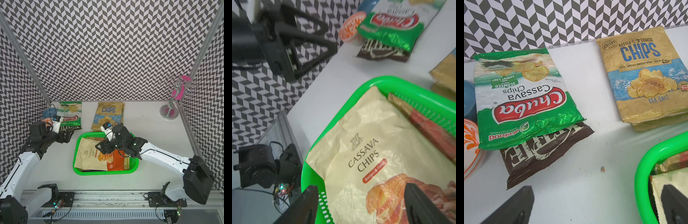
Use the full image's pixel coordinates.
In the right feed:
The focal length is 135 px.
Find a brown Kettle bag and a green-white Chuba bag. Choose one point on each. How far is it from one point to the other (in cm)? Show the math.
Brown Kettle bag: pixel (541, 151), depth ≈ 25.9 cm
Green-white Chuba bag: pixel (522, 95), depth ≈ 30.5 cm
Difference across the image ≈ 12.2 cm
Depth difference = 30.5 - 25.9 = 4.6 cm
Total distance = √(difference across the image² + depth difference²) = √(12.2² + 4.6²) = 13.0 cm
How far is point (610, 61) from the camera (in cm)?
39.3
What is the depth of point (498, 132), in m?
0.251
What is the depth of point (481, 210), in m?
0.244
